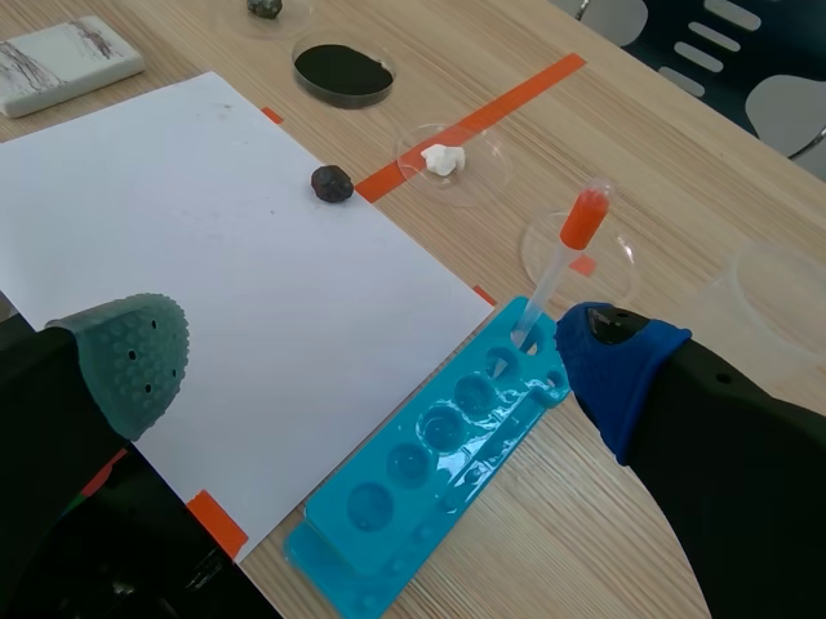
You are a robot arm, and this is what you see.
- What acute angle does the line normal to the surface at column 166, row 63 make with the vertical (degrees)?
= 0
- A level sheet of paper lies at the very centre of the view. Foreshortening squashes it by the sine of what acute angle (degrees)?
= 58
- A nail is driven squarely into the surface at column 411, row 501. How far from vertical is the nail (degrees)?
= 11
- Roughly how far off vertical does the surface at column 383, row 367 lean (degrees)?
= 89
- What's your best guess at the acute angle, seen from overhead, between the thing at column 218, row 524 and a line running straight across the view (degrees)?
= 42
